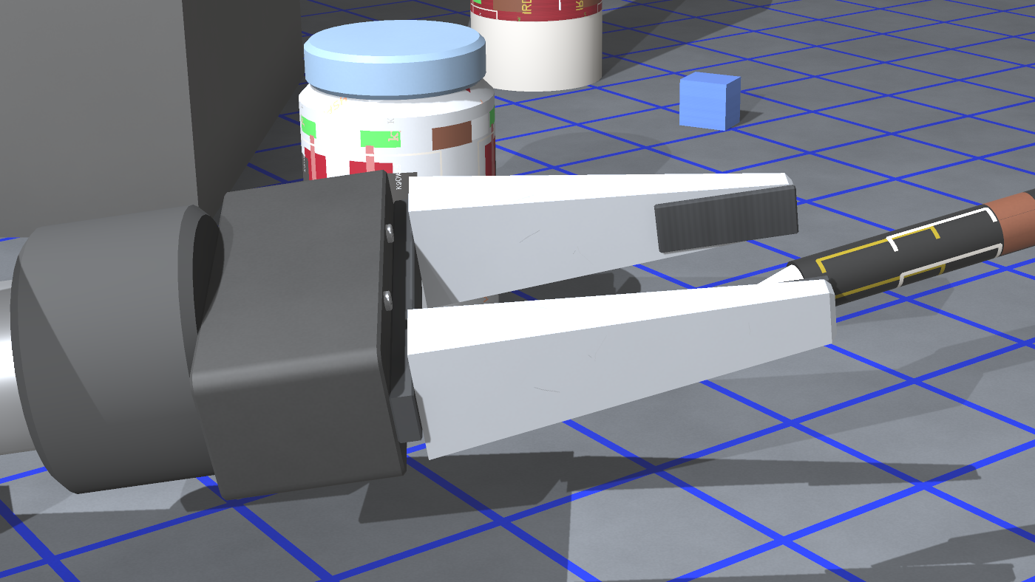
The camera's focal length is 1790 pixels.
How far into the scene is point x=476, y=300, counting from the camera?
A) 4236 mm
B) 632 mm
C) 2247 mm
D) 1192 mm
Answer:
B)
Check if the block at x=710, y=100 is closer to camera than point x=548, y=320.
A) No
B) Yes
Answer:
A)
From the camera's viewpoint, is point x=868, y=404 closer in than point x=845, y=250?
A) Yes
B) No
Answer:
B)
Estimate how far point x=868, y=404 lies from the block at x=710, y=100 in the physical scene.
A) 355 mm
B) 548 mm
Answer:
A)
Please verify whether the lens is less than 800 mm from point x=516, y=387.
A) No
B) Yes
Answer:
B)
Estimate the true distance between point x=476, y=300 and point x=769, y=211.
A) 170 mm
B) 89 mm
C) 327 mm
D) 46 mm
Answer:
A)
